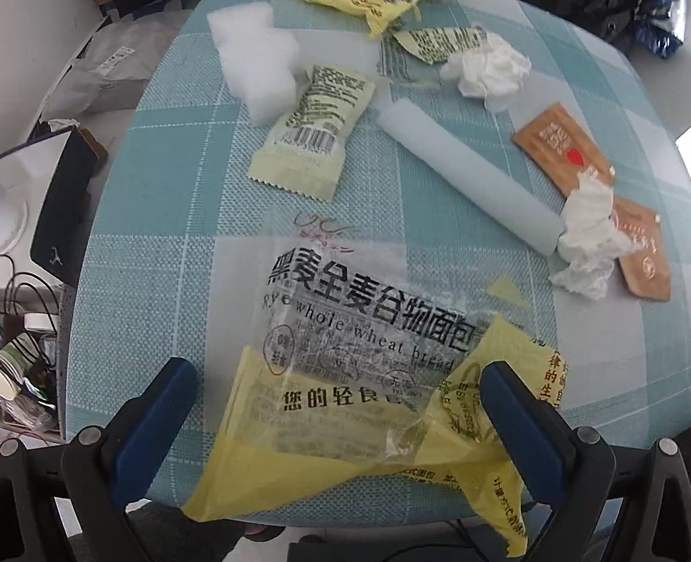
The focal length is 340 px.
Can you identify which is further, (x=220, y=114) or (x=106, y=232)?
(x=220, y=114)

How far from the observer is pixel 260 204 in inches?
5.12

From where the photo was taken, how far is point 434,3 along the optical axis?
0.609 ft

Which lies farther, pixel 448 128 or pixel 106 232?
pixel 448 128

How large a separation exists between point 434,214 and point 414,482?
107 mm

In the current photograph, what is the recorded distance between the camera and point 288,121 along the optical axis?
13.3 cm

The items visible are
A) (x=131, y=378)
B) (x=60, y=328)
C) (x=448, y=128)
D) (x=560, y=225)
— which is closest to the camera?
(x=131, y=378)

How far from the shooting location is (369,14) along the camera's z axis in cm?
14.9

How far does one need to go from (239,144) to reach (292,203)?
40mm

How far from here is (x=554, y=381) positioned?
4.21 inches

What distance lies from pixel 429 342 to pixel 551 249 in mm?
78

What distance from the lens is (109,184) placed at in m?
0.125

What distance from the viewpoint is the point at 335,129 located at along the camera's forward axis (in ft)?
0.433

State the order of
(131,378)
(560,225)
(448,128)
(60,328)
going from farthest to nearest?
1. (60,328)
2. (448,128)
3. (560,225)
4. (131,378)

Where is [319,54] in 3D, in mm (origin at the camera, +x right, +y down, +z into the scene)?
(-14, -126, 157)

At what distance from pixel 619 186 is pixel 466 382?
6.97 inches

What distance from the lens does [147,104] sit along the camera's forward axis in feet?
0.454

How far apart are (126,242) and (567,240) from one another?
0.188 metres

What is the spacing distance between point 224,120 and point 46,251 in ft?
1.399

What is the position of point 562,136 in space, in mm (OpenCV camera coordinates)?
(132, -86, 160)

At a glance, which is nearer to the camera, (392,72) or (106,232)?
(106,232)

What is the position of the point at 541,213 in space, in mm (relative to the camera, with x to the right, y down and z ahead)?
(88, -29, 130)

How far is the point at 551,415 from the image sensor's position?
7.3 cm
